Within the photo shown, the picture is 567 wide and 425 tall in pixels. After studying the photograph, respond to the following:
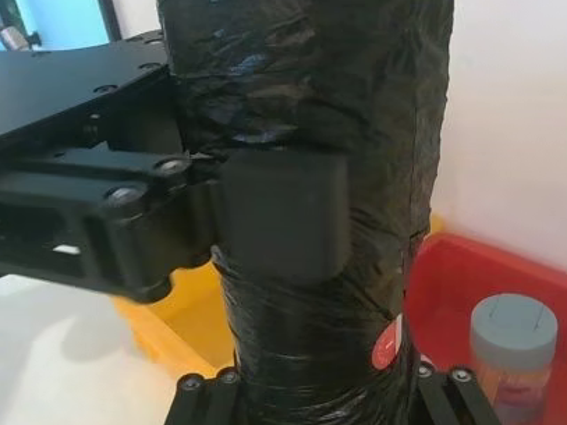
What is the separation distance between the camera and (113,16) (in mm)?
845

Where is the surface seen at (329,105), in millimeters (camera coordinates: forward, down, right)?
(88, -17, 7)

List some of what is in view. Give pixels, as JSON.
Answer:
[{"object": "garbage bag", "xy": [326, 50]}]

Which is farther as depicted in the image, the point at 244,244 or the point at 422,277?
the point at 422,277

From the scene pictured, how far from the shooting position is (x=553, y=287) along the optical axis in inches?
14.45

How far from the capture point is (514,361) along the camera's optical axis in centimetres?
30.7

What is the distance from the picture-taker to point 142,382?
0.443 meters

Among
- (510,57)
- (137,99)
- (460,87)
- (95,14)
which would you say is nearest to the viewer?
(137,99)

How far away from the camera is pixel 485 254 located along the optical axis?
406mm

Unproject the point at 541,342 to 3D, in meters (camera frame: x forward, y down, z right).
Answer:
(0.305, 0.074, 0.147)

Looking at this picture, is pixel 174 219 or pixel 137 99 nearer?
pixel 174 219

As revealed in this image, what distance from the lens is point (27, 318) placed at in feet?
1.765

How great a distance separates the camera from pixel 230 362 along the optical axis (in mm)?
448

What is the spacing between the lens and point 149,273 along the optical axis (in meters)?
0.084

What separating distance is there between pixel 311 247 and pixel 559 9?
0.307 m

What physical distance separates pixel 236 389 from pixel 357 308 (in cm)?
5.1

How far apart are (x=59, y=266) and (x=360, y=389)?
6.7 cm
